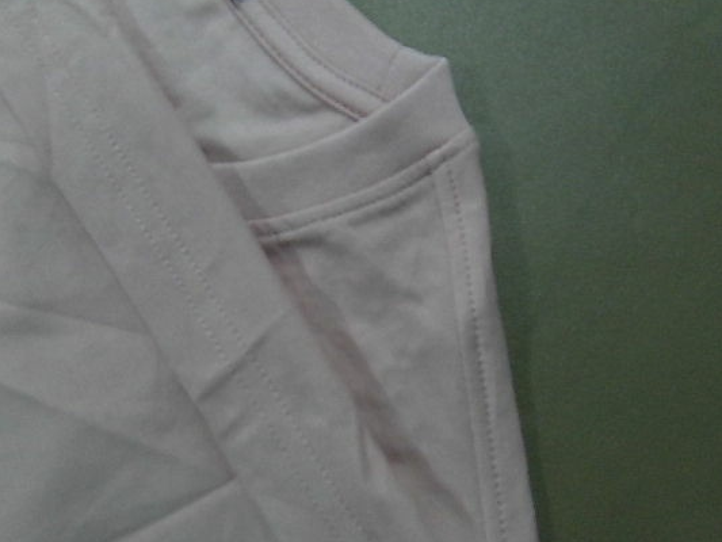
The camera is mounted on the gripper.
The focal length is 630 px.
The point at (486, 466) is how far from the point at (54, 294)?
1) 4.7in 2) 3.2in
1)
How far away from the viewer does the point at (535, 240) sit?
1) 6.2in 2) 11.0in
1)
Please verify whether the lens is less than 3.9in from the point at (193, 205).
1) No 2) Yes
1)
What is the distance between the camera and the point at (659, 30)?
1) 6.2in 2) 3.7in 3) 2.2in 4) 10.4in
1)
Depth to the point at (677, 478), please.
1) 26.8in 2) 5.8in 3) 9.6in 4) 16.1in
2)
